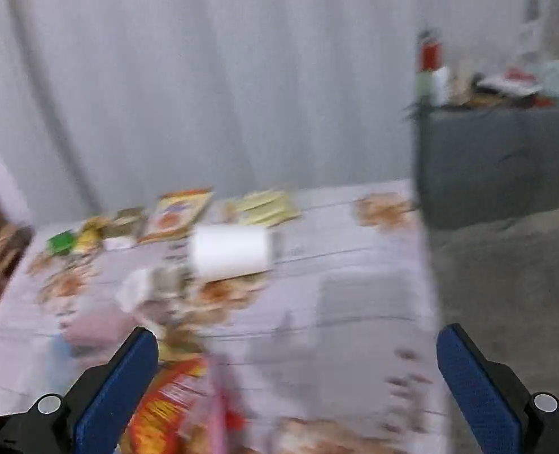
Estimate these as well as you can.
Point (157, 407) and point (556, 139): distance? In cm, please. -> 116.9 cm
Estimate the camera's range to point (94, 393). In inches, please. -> 2.9 in
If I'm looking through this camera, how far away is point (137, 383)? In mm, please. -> 94 mm
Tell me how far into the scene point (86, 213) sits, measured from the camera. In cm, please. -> 133.6 cm
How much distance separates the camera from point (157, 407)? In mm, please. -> 209 mm
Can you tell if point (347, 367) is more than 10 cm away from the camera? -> yes
